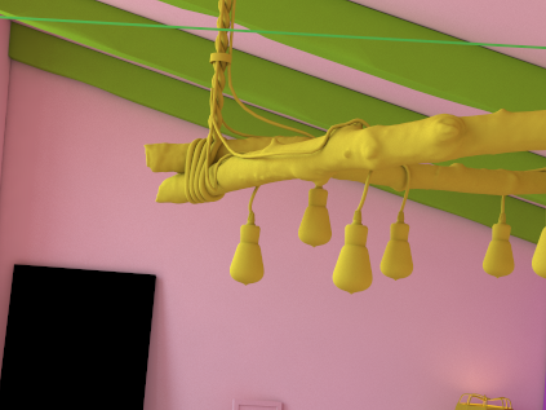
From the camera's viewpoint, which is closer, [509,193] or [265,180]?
[265,180]

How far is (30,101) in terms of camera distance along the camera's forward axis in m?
9.26

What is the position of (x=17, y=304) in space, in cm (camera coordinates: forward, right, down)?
(900, -204, 79)

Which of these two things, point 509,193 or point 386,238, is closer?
point 509,193

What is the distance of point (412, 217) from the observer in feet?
30.5

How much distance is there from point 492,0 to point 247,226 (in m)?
2.12

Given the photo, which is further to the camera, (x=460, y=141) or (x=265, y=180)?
(x=265, y=180)

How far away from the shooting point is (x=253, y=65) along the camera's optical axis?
7.46m

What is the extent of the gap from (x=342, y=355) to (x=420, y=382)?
2.14 feet

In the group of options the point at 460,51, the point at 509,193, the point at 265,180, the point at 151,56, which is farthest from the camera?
the point at 151,56

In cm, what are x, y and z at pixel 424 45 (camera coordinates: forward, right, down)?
(565, 72, -75)

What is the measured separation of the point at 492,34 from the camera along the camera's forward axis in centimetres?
543

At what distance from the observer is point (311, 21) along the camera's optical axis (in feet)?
18.5

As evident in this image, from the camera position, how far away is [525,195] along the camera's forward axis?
7481 mm

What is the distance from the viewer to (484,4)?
507cm

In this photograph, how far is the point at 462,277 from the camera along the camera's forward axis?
9.27m

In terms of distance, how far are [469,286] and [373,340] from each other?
0.87 m

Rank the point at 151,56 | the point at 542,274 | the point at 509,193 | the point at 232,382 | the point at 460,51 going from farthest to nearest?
the point at 232,382 → the point at 151,56 → the point at 460,51 → the point at 509,193 → the point at 542,274

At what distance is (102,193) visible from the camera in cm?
922

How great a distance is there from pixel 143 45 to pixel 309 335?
2.92 meters

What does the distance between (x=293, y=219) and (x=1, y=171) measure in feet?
7.85

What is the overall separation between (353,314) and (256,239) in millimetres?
5927

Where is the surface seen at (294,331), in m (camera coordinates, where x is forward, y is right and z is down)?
(9.17, 0.18, 1.02)
